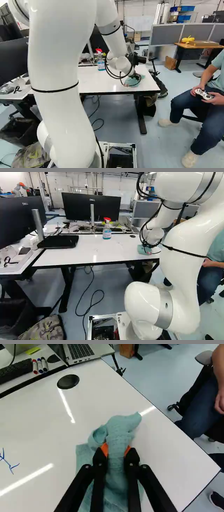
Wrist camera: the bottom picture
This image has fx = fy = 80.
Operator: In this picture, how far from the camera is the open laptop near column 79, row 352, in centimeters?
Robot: 39.3 centimeters
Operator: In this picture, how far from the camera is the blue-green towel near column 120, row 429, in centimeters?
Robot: 15.5 centimeters
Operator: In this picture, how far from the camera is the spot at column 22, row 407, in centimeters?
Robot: 28.6 centimeters
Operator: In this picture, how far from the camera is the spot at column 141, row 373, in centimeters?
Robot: 153.9 centimeters
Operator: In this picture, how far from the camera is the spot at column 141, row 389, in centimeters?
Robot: 137.0 centimeters
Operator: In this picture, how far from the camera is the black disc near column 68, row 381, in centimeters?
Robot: 33.2 centimeters
